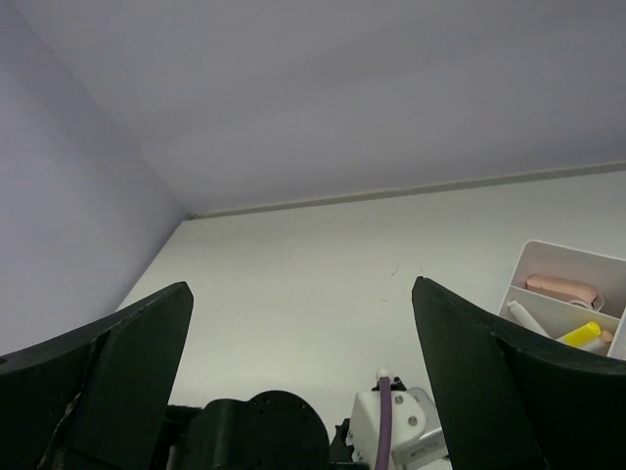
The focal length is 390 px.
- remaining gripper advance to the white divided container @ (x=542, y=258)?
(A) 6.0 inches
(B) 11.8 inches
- (A)
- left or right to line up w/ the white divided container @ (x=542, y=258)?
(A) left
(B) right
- (B)
